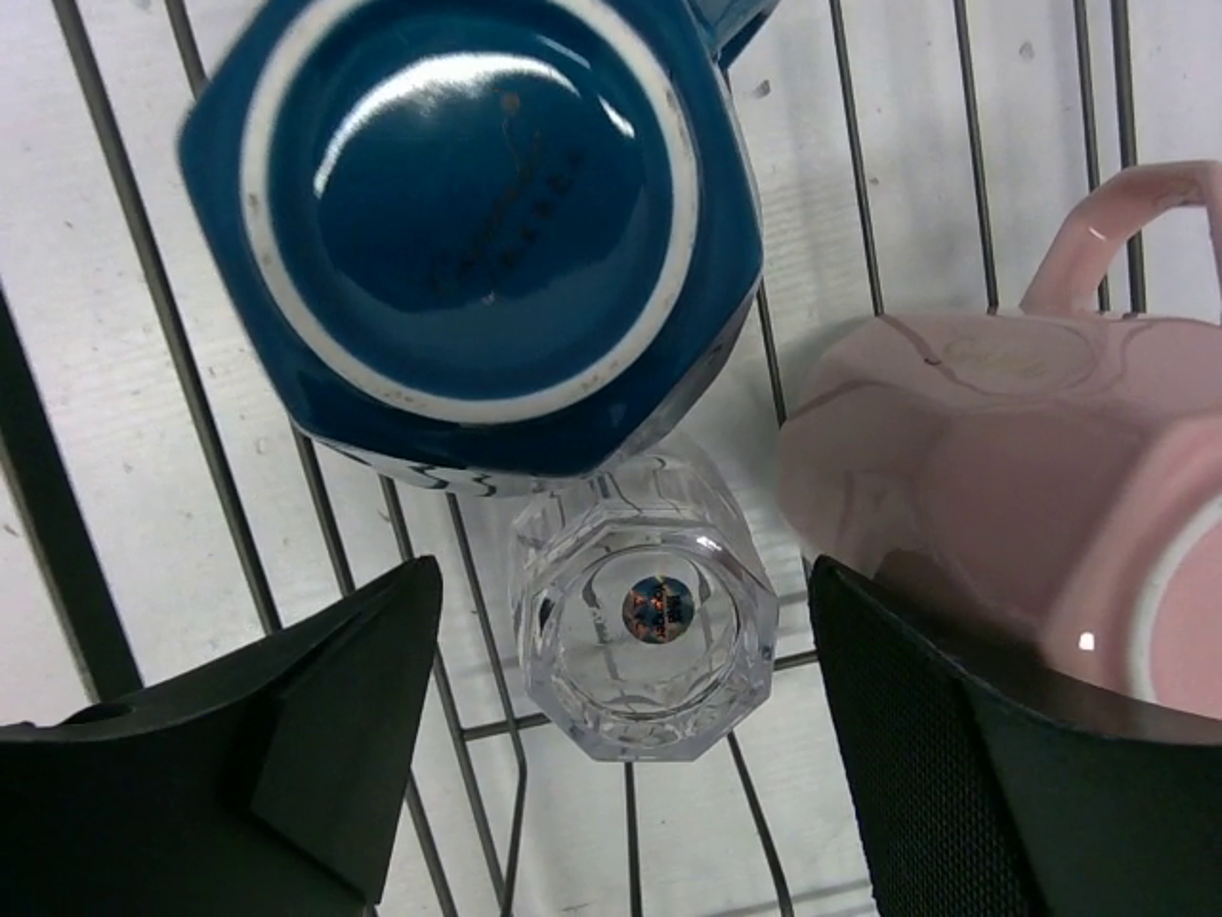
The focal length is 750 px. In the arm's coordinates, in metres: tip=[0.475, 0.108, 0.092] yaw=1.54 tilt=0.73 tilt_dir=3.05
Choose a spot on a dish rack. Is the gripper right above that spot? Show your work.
Dish rack: pixel (860, 144)
Spot straight below the gripper: (619, 560)
Gap right in the picture: about 0.072 m
Gap up in the picture: about 0.100 m
Picture right, in the arm's axes = (cos(yaw), sin(yaw)) = (cos(1.54), sin(1.54)) = (0.031, 1.000)
Picture up, in the arm's axes = (-sin(yaw), cos(yaw)) = (-1.000, 0.031)
Move = gap right * picture right + gap up * picture up = 0.072 * (0.031, 1.000) + 0.100 * (-1.000, 0.031) = (-0.098, 0.075) m
Target = tip + move = (0.475, 0.108) + (-0.098, 0.075) = (0.377, 0.183) m
Distance to move = sqrt((-0.098)^2 + 0.075^2) = 0.123 m
Lined up (within 0.02 m)? 0.123 >= 0.02, so no
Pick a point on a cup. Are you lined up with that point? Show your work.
Cup: pixel (478, 211)
Spot straight below the gripper: (619, 560)
Gap right in the picture: about -0.018 m
Gap up in the picture: about 0.055 m
Picture right, in the arm's axes = (cos(yaw), sin(yaw)) = (cos(1.54), sin(1.54)) = (0.031, 1.000)
Picture up, in the arm's axes = (-sin(yaw), cos(yaw)) = (-1.000, 0.031)
Move = gap right * picture right + gap up * picture up = -0.018 * (0.031, 1.000) + 0.055 * (-1.000, 0.031) = (-0.056, -0.016) m
Target = tip + move = (0.475, 0.108) + (-0.056, -0.016) = (0.419, 0.092) m
Distance to move = sqrt((-0.056)^2 + (-0.016)^2) = 0.058 m
Lined up (within 0.02 m)? 0.058 >= 0.02, so no
